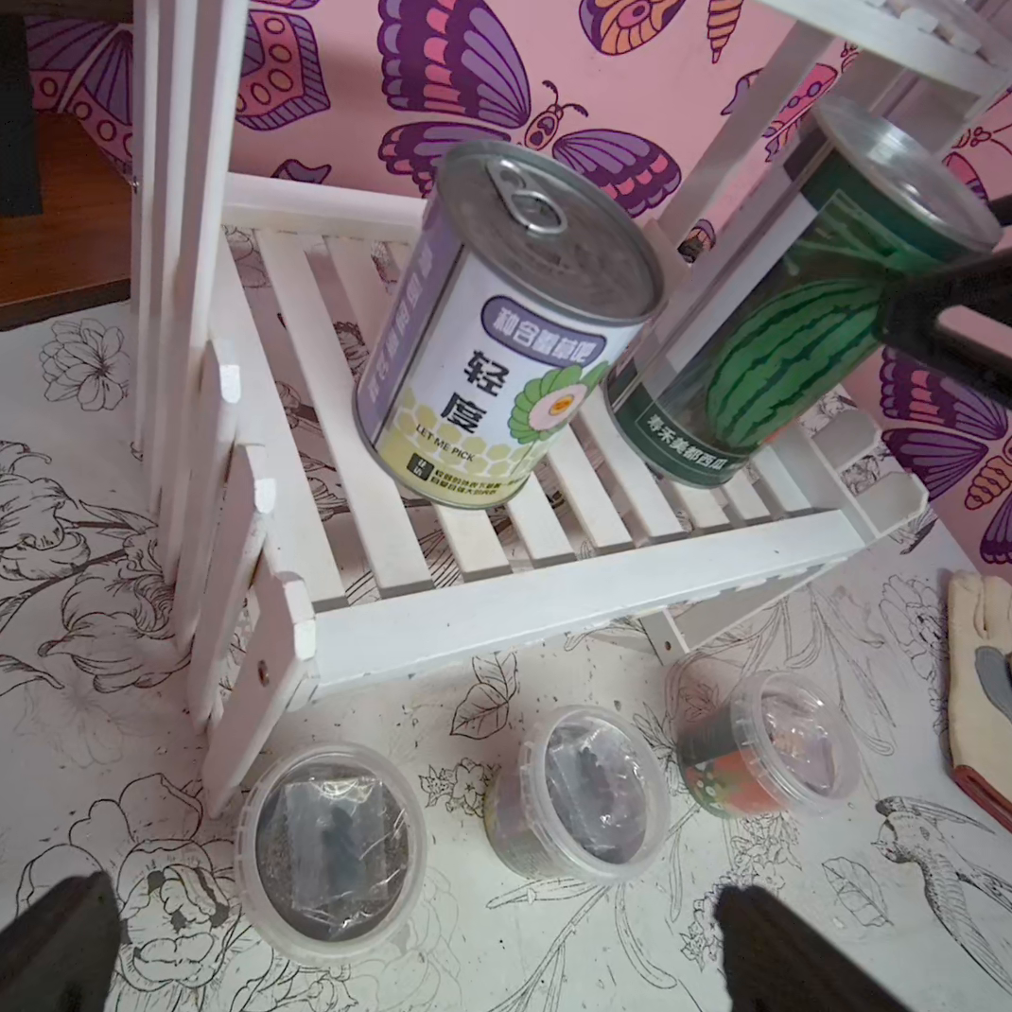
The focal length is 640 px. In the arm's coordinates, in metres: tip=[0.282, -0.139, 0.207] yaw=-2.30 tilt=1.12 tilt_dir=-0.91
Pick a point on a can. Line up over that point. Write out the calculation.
Can: pixel (532, 289)
Going straight down, the gripper lands at: (239, 989)
Gap right in the image ≈ 0.024 m
Gap up in the image ≈ 0.133 m
Image right, in the arm's axes = (cos(yaw), sin(yaw)) = (cos(-2.30), sin(-2.30)) = (-0.666, -0.746)
Image up, in the arm's axes = (-sin(yaw), cos(yaw)) = (0.746, -0.666)
Move = gap right × image right + gap up × image up = 0.024 × (-0.666, -0.746) + 0.133 × (0.746, -0.666) = (0.083, -0.106) m
Target = tip + move = (0.282, -0.139) + (0.083, -0.106) = (0.365, -0.245) m
Length of the move = √(0.083² + (-0.106)²) = 0.135 m
Lined up before moving (within 0.02 m)? 0.135 ≥ 0.02, so no
